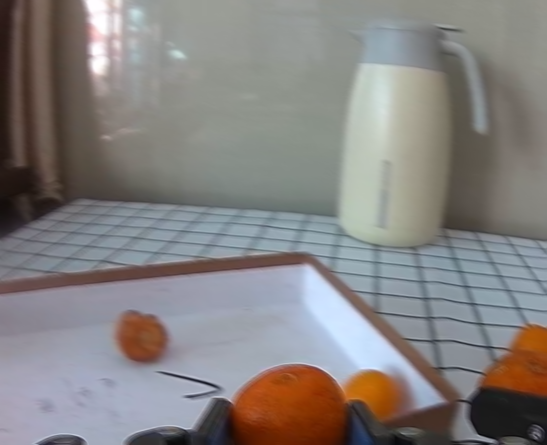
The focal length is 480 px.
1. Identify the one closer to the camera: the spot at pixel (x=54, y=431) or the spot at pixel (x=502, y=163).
the spot at pixel (x=54, y=431)
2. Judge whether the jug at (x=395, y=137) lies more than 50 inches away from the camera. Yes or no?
no
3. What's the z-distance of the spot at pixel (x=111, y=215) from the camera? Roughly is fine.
26 inches
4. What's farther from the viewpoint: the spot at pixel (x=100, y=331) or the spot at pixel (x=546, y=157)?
the spot at pixel (x=546, y=157)
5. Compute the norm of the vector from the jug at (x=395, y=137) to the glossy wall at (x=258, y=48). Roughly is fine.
11 inches
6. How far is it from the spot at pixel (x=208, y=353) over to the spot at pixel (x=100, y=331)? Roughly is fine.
4 inches
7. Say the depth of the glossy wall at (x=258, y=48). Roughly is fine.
27 inches
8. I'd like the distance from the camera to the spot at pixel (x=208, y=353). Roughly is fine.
13 inches
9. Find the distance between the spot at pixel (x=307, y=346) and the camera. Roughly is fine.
14 inches
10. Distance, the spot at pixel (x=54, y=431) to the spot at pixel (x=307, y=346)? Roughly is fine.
8 inches
